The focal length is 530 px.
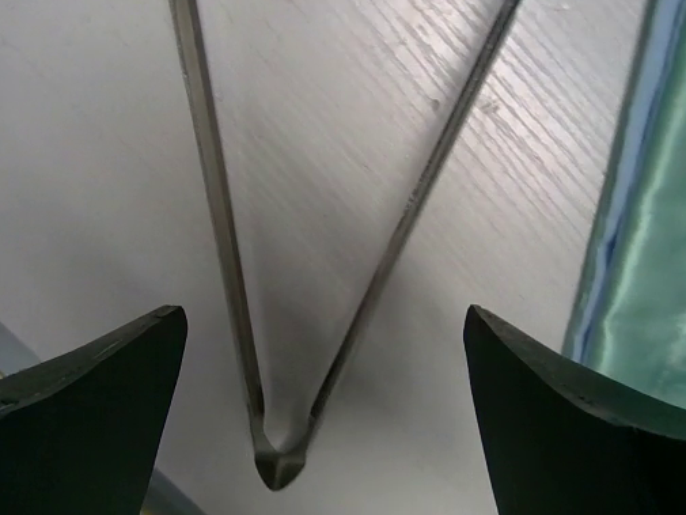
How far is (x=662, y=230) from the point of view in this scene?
0.620ft

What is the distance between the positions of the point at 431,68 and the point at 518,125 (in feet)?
0.122

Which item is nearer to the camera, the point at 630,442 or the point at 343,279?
the point at 630,442

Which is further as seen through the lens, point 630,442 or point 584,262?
point 584,262

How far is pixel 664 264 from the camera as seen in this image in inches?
7.53

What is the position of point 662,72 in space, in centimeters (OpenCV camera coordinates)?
(11.0, -6.3, 18.1)

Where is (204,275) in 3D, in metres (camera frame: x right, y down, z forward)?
(-0.054, 0.007, 0.208)

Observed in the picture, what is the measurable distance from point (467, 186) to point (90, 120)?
14.3cm

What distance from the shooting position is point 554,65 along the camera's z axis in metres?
0.185

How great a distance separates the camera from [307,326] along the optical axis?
0.690 feet

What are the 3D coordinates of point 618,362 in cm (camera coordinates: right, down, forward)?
(10.5, 4.0, 20.0)

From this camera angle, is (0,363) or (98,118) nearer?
(98,118)

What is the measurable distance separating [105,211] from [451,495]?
0.598 ft

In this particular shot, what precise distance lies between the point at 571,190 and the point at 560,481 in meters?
0.132

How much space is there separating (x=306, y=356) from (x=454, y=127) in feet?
0.343

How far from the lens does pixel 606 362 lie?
7.89 inches

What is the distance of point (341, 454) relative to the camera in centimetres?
22.1

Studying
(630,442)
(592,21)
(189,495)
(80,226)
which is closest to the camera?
(630,442)

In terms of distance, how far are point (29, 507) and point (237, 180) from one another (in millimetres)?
138

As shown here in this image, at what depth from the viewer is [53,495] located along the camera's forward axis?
86 mm

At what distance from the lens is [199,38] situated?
191 mm

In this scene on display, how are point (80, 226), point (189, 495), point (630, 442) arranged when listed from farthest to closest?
point (189, 495), point (80, 226), point (630, 442)

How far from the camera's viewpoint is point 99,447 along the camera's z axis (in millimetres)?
101
